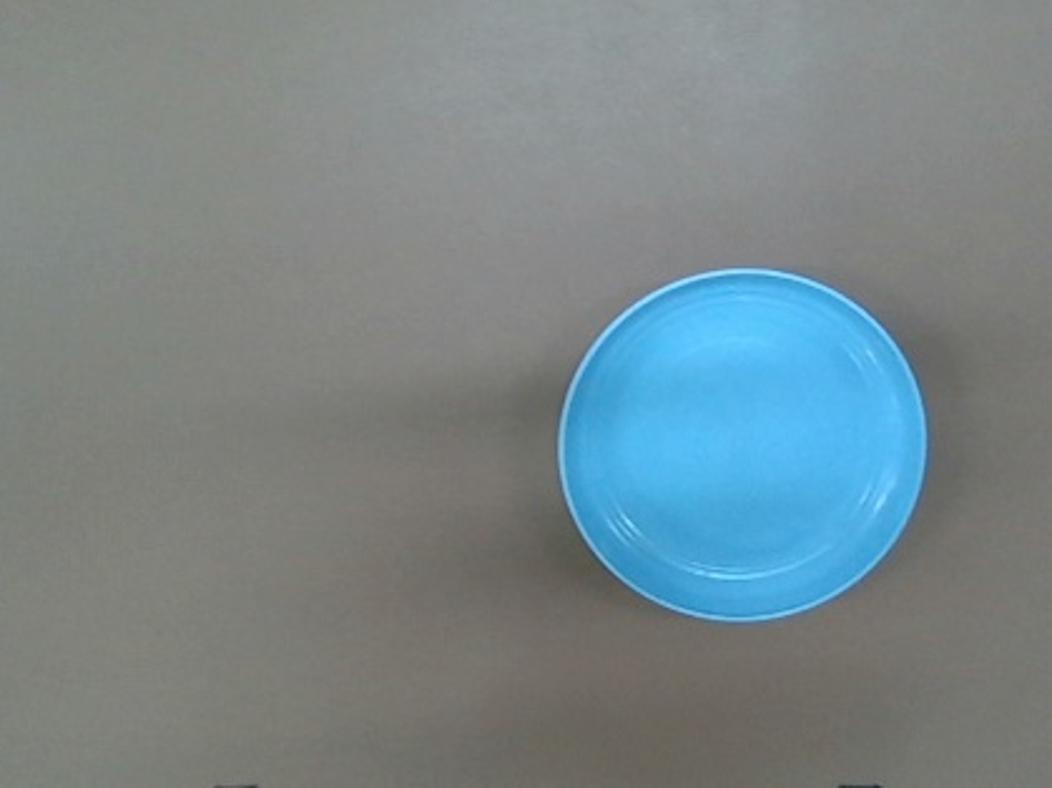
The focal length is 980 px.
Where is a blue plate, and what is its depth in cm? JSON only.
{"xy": [741, 422], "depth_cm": 54.1}
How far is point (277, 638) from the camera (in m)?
0.588
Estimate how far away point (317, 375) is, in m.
0.545
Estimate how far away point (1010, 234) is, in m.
0.515
